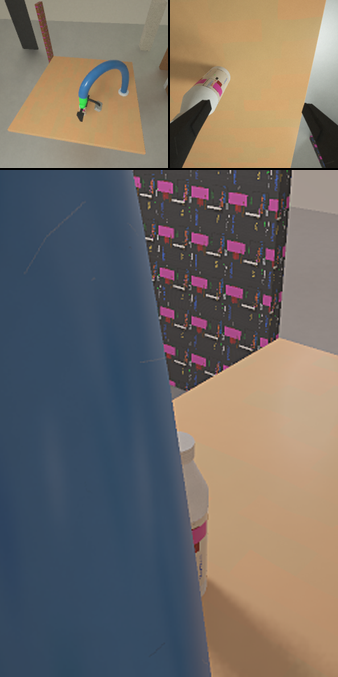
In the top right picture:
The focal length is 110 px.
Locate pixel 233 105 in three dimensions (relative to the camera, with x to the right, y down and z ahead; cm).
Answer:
(-6.0, 6.2, 31.9)

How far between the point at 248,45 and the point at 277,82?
0.115m

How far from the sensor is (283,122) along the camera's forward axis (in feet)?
1.134

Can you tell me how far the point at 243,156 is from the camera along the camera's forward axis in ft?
1.500

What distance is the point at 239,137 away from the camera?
0.395 m

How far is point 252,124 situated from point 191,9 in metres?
0.336

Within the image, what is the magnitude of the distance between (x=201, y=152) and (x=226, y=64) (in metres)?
0.412

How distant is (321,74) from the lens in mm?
1166

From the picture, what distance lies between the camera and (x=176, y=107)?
0.333m

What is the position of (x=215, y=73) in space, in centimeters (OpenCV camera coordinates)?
(-8.0, -2.2, 22.6)

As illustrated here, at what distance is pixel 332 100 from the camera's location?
52.49 inches

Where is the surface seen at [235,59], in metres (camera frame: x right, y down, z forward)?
(-0.042, -0.057, 0.250)

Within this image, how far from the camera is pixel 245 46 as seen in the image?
234mm

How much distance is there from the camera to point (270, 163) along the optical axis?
1.574ft

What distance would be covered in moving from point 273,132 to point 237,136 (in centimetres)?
12.8

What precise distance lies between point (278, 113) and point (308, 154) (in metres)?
2.220

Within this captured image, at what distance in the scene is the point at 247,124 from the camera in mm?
359
